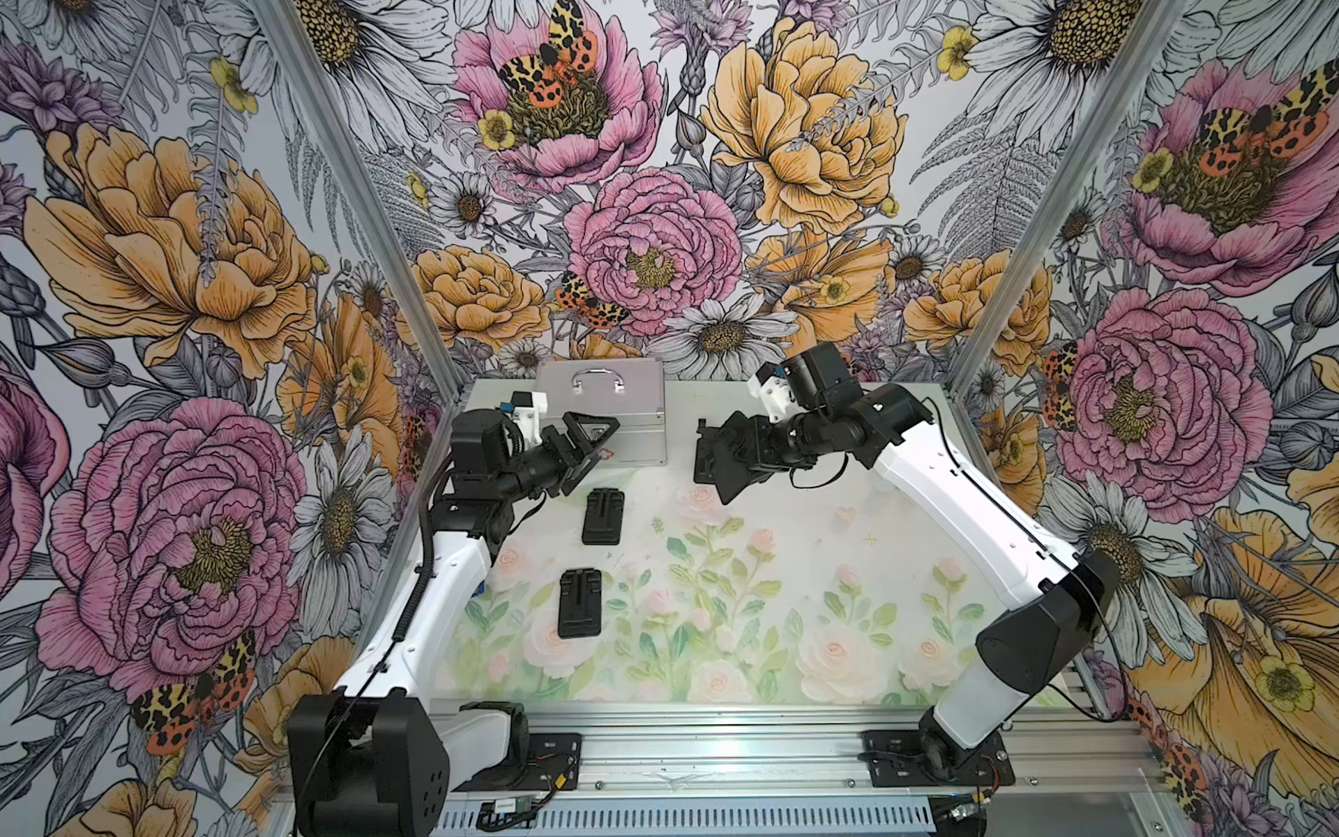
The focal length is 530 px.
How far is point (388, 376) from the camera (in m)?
1.015
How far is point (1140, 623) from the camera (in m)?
0.783
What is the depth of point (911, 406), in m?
0.544
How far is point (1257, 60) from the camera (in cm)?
62.0
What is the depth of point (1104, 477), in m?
0.852
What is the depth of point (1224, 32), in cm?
65.8
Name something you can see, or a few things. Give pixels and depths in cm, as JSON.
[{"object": "small green circuit board", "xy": [515, 812], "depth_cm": 71.7}, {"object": "aluminium front rail", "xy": [621, 745], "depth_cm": 113.0}]
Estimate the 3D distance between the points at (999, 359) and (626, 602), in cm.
91.5
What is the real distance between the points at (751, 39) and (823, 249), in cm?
37.0
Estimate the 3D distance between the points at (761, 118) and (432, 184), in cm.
56.5
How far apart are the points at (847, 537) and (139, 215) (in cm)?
106.7
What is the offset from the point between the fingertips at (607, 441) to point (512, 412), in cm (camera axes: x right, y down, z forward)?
-12.1, -4.1, -5.2
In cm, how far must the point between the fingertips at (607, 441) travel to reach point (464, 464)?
22.3
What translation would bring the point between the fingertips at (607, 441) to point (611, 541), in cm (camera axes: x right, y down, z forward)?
-2.2, 18.9, 20.8
